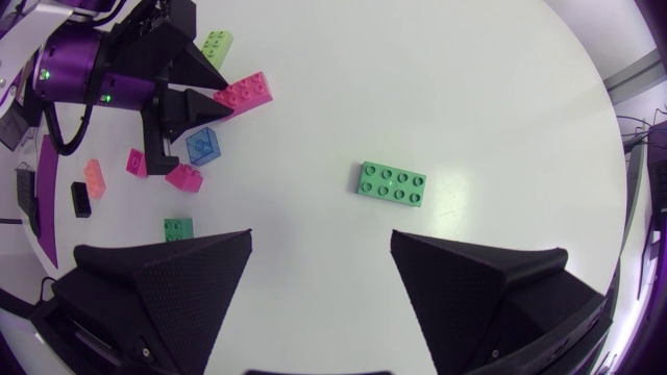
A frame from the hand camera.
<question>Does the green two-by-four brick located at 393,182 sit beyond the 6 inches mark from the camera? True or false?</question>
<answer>True</answer>
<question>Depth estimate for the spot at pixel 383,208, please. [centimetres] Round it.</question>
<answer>23 centimetres</answer>
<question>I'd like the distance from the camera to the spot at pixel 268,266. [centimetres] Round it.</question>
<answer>23 centimetres</answer>
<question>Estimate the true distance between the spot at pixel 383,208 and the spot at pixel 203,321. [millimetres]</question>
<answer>197 millimetres</answer>
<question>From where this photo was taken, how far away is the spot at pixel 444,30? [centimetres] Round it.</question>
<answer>25 centimetres</answer>
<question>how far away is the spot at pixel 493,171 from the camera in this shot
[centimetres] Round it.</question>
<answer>23 centimetres</answer>
